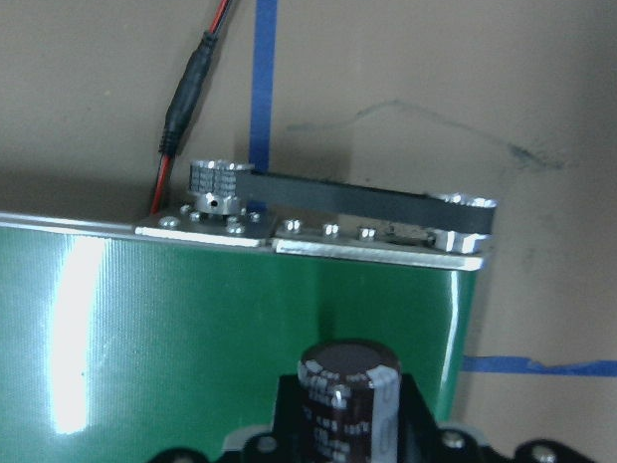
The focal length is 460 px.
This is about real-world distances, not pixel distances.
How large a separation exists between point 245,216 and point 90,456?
10.9cm

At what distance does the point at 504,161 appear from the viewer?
0.738 ft

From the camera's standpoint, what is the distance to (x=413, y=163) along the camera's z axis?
0.22 m

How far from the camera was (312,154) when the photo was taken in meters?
0.22

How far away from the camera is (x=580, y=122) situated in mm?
222

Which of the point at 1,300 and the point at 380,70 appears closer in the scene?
the point at 1,300

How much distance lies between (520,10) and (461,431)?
19.1 cm

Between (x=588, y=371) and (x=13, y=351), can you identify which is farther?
(x=588, y=371)

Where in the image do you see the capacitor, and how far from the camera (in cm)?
(348, 396), 12.7 cm

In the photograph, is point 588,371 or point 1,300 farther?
point 588,371

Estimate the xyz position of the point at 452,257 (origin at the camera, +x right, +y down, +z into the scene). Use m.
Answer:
(0.050, 0.009, 0.161)

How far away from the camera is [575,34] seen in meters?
0.21

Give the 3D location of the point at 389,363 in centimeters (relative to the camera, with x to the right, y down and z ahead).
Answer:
(2.4, 3.9, 13.5)

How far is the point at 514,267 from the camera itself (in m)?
0.24

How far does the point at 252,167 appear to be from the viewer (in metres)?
0.20

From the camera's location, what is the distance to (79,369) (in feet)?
0.56

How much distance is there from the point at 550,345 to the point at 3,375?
253mm

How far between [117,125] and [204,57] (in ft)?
0.17
